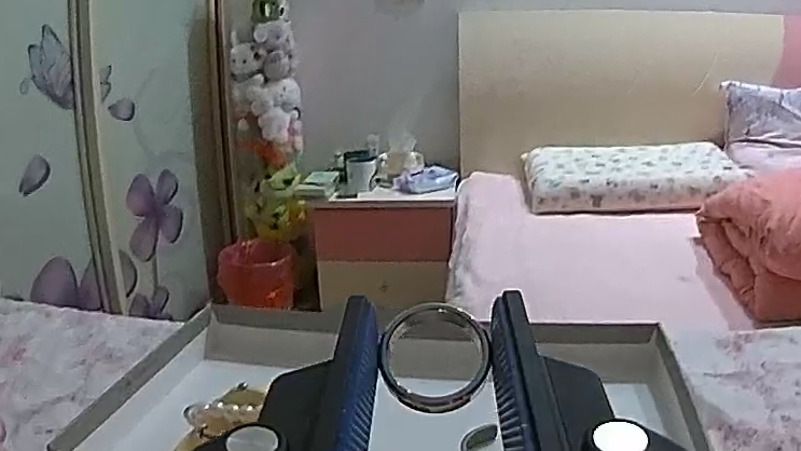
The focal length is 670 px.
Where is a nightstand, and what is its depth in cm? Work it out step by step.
Position in the image: (380, 243)
Endpoints: (380, 312), (382, 188)
Span in the image = sqrt((382 - 380)^2 + (312 - 188)^2) = 124 px
True span: about 41.0 cm
Distance from the camera = focal length * true span / span in the image = 670 * 41.0 / 124 = 221.5 cm
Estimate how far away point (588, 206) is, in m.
1.859
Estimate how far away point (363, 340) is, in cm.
10.8
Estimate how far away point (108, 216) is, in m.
1.618
